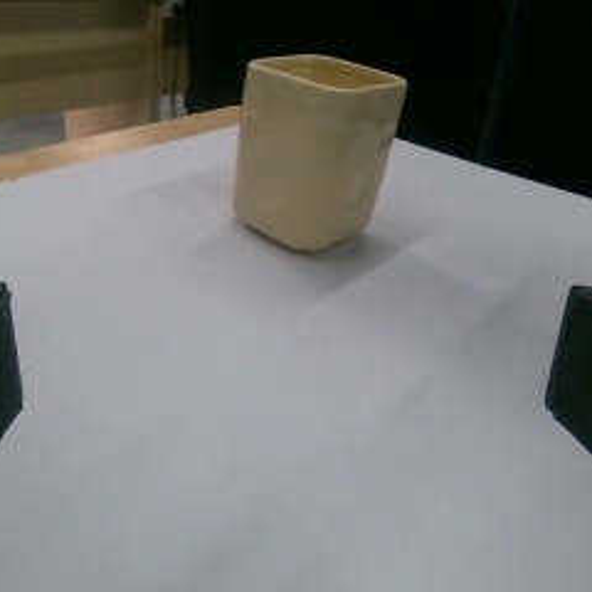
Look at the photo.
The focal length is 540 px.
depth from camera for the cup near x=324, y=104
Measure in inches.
12.0 in

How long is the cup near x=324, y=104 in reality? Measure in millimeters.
138 mm

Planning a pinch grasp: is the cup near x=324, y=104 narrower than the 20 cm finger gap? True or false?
True

